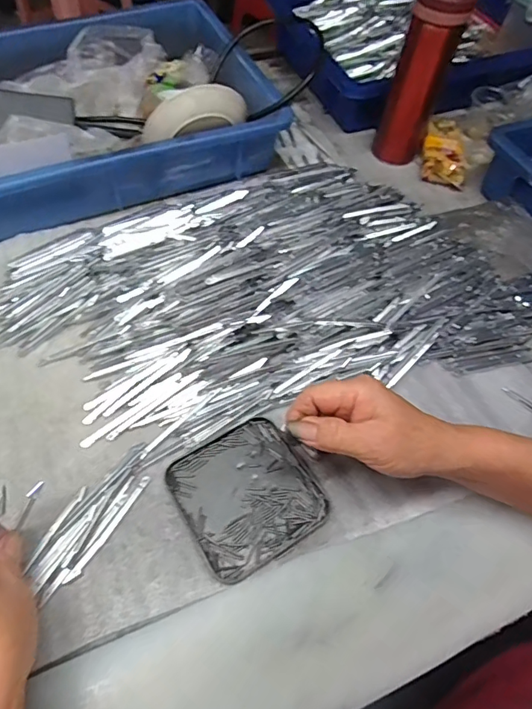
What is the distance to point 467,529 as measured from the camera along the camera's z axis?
352 mm

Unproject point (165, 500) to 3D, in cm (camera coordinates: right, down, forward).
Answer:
(-7.8, 11.3, 35.9)

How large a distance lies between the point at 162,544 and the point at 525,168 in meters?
0.506

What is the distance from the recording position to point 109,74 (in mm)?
521

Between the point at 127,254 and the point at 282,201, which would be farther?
the point at 282,201

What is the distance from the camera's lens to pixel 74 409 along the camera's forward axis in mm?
396

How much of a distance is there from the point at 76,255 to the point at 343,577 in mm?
380

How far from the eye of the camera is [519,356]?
0.453 m

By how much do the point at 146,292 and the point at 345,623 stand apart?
31.0cm

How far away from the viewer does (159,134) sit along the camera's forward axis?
0.482m

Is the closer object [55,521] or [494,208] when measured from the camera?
[55,521]

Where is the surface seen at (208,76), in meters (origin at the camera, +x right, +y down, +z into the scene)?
(-0.074, -0.354, 0.595)

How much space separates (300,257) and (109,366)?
20.7 cm

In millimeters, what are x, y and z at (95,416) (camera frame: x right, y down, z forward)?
(-145, 53, 391)

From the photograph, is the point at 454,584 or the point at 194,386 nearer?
the point at 454,584

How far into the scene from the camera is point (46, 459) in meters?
0.369

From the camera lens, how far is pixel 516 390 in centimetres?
42.8

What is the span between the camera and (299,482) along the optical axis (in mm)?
372

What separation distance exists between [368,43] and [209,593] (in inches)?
26.25

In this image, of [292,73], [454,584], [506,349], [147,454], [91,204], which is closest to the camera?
[454,584]

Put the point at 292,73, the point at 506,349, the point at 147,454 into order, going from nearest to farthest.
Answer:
the point at 147,454, the point at 506,349, the point at 292,73

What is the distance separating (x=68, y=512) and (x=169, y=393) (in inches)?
4.73

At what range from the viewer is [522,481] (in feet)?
1.025
